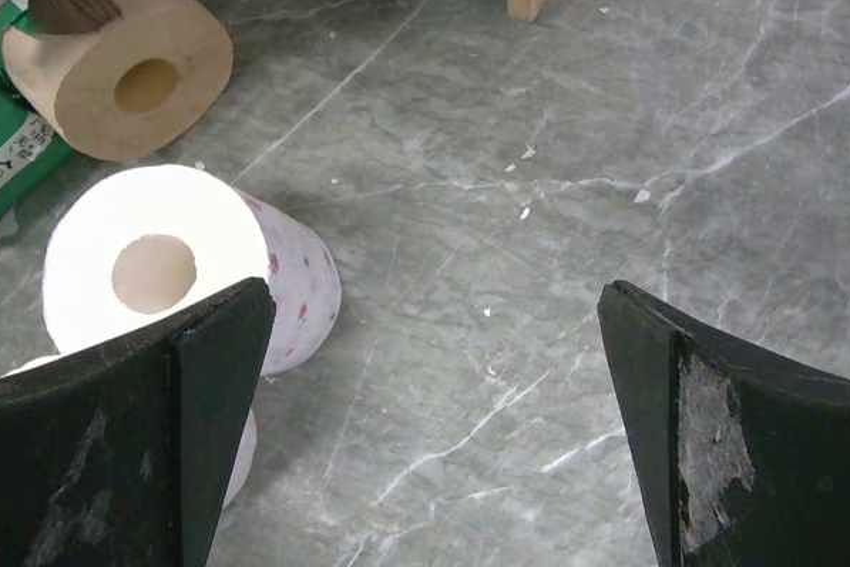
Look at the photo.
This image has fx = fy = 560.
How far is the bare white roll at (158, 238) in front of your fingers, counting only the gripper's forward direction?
76 mm
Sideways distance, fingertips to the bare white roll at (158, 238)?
left by 136 mm
